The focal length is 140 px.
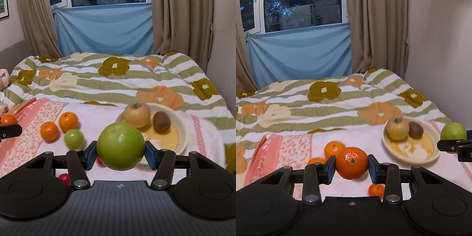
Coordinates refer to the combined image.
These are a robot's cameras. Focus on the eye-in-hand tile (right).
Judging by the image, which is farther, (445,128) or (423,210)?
(445,128)

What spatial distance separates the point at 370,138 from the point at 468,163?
35.2cm

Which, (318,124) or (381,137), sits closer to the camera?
(381,137)

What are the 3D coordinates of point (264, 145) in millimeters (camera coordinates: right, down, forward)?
(-291, 83, 373)

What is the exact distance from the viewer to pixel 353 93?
3.107 ft

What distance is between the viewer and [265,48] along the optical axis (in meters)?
1.120

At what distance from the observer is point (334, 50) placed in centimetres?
138.3

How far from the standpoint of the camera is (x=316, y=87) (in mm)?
1039

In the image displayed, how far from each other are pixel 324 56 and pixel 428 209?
1.564 m

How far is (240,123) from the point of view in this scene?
73.3 centimetres

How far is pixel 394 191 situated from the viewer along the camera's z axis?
65 mm

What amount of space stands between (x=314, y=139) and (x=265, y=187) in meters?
0.367

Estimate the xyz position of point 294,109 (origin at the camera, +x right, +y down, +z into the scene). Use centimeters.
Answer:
(-38.2, -5.7, 83.9)

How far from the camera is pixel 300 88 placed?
1.054 meters

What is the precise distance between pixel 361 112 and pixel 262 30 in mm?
1372

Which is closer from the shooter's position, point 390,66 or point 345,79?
point 345,79

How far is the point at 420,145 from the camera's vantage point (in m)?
0.390
